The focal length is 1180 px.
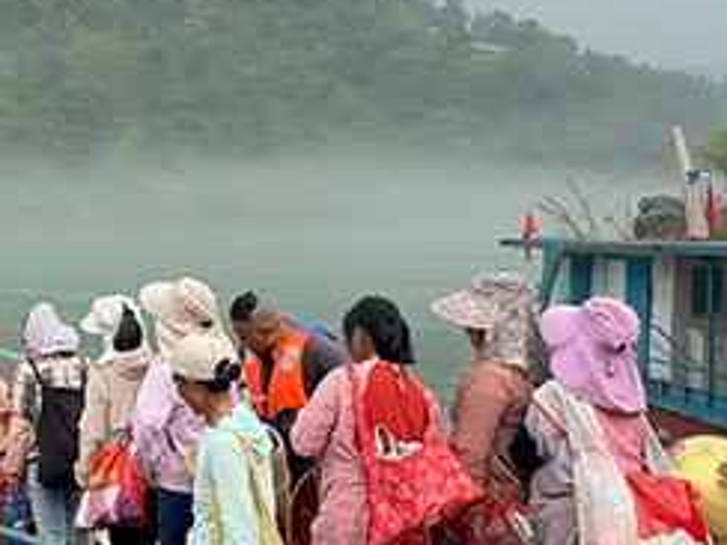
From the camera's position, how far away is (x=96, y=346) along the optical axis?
22723mm

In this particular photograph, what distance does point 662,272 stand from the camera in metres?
15.3

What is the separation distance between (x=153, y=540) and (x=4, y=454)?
114cm

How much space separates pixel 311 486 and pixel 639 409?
1.14 meters

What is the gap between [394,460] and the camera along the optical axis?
4.01 m

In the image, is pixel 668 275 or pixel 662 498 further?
pixel 668 275

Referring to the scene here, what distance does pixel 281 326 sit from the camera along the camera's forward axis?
5.06 meters

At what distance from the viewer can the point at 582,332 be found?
4208 mm

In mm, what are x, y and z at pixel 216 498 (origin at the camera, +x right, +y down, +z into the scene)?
(-483, 735, 3816)

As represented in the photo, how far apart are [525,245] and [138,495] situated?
12.3 meters

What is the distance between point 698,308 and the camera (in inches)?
587

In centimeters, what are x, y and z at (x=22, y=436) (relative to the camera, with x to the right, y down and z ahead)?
(-162, 79, 544)

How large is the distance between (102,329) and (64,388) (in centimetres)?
45

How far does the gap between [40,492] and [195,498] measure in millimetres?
1701

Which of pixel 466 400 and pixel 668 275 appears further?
pixel 668 275

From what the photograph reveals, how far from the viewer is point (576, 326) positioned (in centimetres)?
420

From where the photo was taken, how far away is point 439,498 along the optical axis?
403 centimetres

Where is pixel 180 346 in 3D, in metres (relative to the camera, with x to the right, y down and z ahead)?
(-0.59, 0.24, 3.76)

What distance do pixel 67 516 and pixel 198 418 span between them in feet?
4.82

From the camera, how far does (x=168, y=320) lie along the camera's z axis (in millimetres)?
4310
